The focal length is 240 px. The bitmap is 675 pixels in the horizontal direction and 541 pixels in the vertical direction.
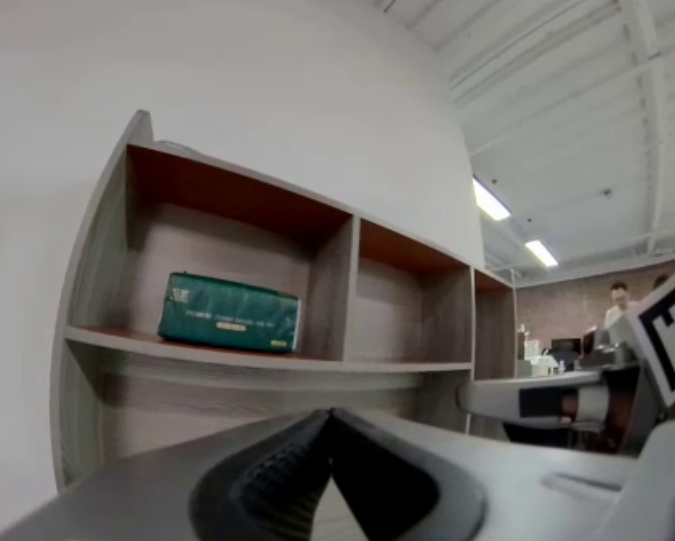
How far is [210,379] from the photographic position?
0.300 meters

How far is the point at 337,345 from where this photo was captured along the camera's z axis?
0.300m

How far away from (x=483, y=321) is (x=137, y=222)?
33.41 inches

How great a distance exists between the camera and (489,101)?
139.9 cm

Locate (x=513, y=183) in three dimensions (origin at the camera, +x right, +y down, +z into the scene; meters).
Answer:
(1.779, -0.902, 2.133)

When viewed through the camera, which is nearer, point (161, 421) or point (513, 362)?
point (161, 421)

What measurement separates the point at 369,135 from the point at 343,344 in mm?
567

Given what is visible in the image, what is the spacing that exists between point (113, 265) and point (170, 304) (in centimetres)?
12.1

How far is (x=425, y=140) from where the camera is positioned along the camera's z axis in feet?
2.576

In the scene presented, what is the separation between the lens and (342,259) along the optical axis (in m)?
0.341

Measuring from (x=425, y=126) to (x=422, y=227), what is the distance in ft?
1.505

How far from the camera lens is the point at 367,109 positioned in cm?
64.9

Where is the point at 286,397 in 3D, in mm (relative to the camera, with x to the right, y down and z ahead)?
(-81, 204, 351)

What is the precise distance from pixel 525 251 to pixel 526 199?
4.719ft

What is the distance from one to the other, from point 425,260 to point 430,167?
1.405 ft

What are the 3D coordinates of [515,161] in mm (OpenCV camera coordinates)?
(1598, -1005, 1857)

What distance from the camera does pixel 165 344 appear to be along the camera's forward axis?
0.621ft

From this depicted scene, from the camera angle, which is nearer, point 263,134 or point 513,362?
point 263,134

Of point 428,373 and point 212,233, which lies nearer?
point 212,233

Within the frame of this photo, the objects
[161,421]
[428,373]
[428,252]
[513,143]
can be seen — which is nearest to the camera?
[161,421]

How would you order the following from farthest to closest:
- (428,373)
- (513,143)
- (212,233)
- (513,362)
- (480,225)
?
1. (513,143)
2. (480,225)
3. (513,362)
4. (428,373)
5. (212,233)

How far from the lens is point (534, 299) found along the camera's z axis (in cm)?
388.8

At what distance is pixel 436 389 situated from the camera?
18.58 inches
